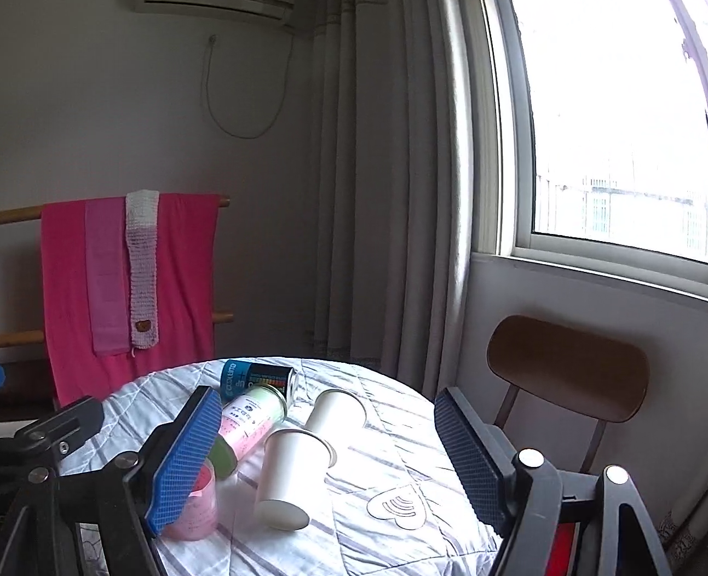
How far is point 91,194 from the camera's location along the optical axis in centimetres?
110.6

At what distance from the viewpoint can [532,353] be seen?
2.456 feet

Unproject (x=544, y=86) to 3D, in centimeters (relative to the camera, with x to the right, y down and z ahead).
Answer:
(65.7, -68.2, 86.0)

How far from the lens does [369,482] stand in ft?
1.09

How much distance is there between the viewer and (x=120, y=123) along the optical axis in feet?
3.68

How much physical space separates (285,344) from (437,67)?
4.705 feet

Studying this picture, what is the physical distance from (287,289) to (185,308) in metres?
0.62

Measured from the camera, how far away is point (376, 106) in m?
1.15

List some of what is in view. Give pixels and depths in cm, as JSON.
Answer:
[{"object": "pink plastic cup", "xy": [196, 510], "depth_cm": 21.3}]

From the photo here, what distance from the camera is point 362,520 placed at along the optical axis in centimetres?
27.2

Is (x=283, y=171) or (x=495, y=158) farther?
(x=283, y=171)

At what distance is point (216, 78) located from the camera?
1346mm

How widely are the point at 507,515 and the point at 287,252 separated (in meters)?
1.68

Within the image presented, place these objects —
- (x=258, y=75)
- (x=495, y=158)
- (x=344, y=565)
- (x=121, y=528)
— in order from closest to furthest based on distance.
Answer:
(x=121, y=528) < (x=344, y=565) < (x=495, y=158) < (x=258, y=75)

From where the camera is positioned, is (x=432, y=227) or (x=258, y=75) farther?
(x=258, y=75)

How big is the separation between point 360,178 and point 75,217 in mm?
1088

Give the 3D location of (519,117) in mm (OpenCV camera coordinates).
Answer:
(559, -566, 922)

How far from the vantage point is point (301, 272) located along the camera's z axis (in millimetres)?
1678
